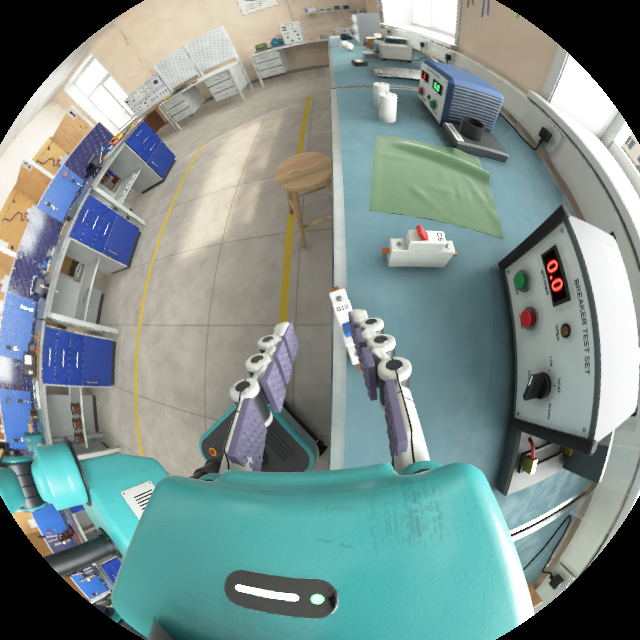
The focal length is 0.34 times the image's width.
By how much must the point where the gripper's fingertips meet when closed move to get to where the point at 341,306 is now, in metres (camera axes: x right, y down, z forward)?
(0.020, -0.028, 0.071)

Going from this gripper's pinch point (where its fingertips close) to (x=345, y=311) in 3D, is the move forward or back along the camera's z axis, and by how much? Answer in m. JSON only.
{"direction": "forward", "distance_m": 0.069}

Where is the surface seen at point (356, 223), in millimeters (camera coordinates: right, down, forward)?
(55, -146, 308)

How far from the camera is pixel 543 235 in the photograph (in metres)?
0.142

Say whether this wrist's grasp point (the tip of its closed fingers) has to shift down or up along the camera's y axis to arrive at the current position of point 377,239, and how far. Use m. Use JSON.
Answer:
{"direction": "up", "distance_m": 0.131}

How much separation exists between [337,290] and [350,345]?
0.215 ft

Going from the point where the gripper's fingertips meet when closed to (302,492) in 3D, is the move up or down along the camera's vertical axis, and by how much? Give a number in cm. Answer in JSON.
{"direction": "down", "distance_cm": 2.1}

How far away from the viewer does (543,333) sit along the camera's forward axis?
0.162m

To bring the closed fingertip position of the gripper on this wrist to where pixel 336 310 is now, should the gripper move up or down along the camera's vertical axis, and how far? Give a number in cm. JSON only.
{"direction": "up", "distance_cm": 2.4}

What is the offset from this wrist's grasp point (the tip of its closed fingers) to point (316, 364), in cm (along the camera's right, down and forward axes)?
(-2.0, 21.9, 98.8)

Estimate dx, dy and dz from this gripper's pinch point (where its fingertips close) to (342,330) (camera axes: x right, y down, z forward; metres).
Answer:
(0.021, -0.004, 0.066)

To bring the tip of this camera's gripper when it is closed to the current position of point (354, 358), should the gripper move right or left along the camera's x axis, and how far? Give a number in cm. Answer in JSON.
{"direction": "right", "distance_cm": 3.5}

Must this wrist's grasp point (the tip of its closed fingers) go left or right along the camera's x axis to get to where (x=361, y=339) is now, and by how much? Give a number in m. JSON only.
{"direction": "right", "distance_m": 0.021}

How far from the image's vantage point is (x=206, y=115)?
2.241 meters

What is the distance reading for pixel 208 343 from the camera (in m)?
1.278

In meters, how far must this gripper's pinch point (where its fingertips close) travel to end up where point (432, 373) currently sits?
0.182

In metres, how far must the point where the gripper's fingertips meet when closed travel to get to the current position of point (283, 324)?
0.031

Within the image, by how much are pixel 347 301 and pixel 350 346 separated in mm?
48

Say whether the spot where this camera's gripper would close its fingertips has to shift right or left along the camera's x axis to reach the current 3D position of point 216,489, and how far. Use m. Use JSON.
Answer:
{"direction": "left", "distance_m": 0.025}
